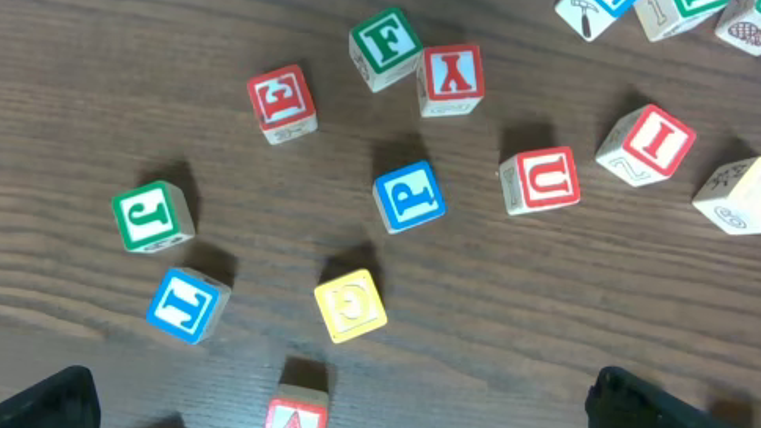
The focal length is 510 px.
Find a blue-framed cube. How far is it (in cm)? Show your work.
Location: (406, 189)
Edge pixels: (378, 209), (438, 185)
Size in the image = sqrt((438 - 378)^2 + (209 - 185)^2) = 65 px
Real size: about 3.3 cm
Distance = focal length * real size / size in the image = 510 * 3.3 / 65 = 25.9 cm
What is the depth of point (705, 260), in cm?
29.1
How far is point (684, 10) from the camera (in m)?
0.274
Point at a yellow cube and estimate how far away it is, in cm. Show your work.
Location: (346, 295)
Edge pixels: (339, 277), (362, 334)
Size in the image = sqrt((362 - 339)^2 + (334 - 277)^2) = 61 px
Real size: about 3.1 cm
Distance = focal length * real size / size in the image = 510 * 3.1 / 61 = 25.9 cm
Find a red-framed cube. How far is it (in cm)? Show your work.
Location: (277, 88)
Edge pixels: (272, 71), (294, 138)
Size in the image = sqrt((294 - 272)^2 + (138 - 71)^2) = 71 px
Real size: about 3.8 cm
Distance = focal length * real size / size in the image = 510 * 3.8 / 71 = 27.3 cm
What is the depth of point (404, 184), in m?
0.266
